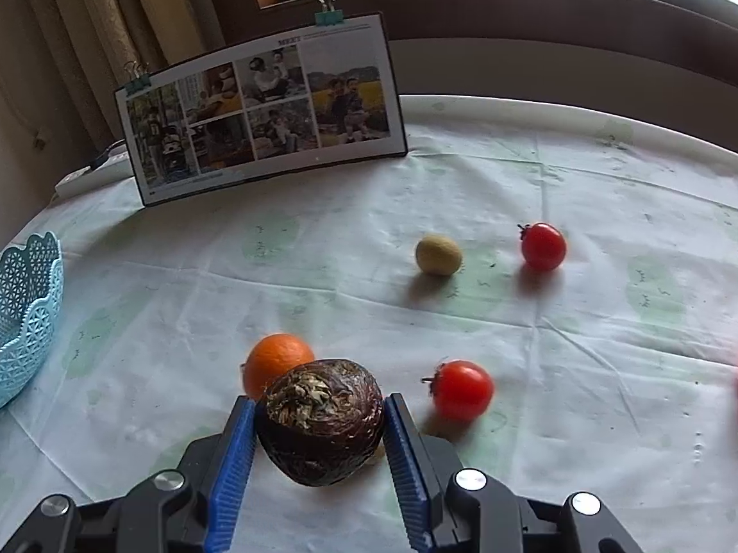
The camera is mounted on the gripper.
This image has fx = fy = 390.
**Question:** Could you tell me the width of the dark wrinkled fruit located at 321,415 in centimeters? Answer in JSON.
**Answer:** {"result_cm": 3.8}

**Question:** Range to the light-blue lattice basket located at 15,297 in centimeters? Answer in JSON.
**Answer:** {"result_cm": 31.9}

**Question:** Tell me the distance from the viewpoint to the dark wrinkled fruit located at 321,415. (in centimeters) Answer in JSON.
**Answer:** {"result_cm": 10.6}

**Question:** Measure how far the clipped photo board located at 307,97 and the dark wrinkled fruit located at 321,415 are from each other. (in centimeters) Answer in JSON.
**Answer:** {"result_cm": 32.2}

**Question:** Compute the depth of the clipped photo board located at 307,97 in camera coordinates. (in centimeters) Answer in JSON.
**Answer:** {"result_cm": 33.5}

